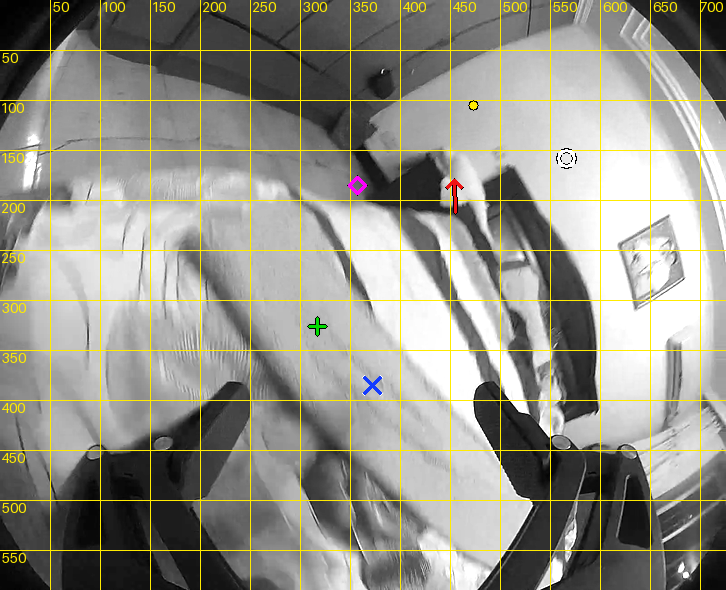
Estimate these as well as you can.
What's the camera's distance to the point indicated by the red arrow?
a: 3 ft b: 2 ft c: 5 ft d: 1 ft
c
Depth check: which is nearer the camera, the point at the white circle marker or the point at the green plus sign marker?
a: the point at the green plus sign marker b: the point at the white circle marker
a
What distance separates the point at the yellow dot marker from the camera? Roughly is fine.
5 ft
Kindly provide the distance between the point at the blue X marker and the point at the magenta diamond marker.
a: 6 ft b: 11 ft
a
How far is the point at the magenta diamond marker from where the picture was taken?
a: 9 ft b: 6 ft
b
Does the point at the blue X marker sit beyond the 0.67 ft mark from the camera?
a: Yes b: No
b
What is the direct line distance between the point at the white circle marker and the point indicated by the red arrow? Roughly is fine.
3 ft
